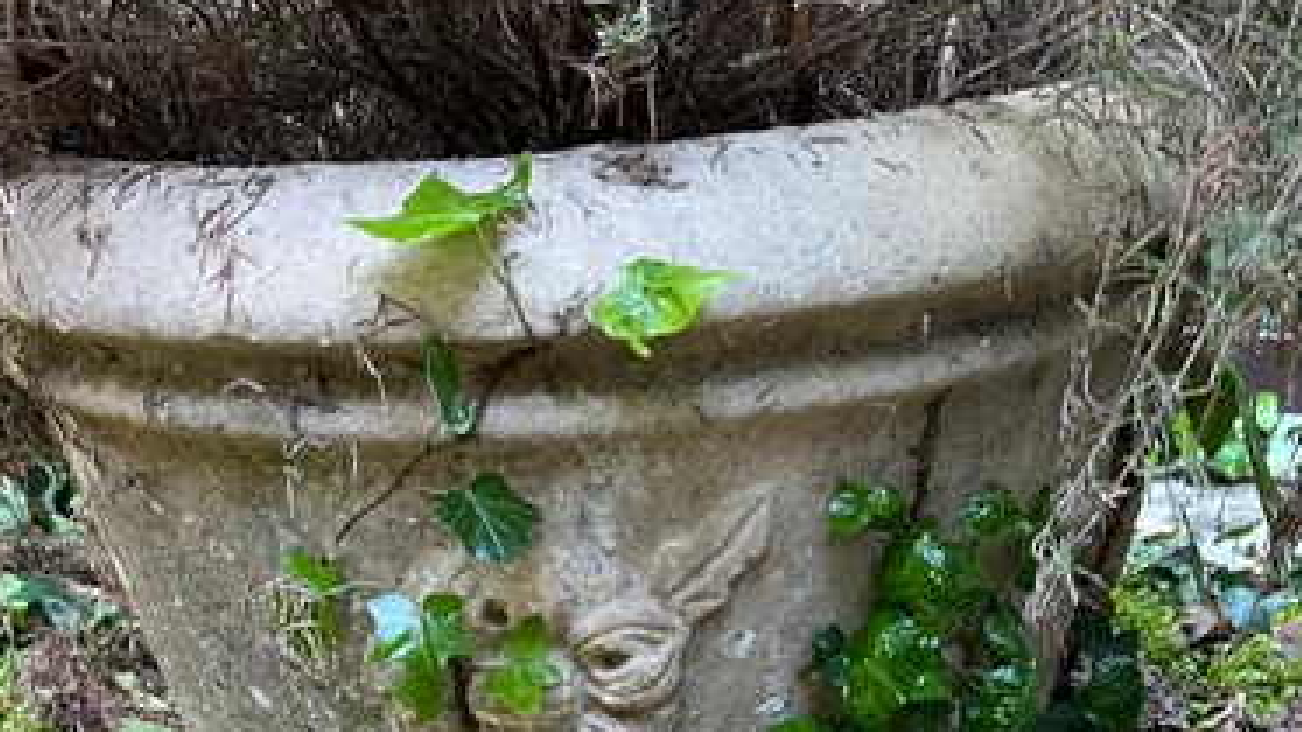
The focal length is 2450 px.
From the stone planter at 628,562 to the ivy leaf at 449,208 it is 15.9 centimetres.
The z-distance from the camera to the planter rim is 86.7 centimetres.
In real life, the ivy leaf at 449,208 is about 6.3 centimetres long.
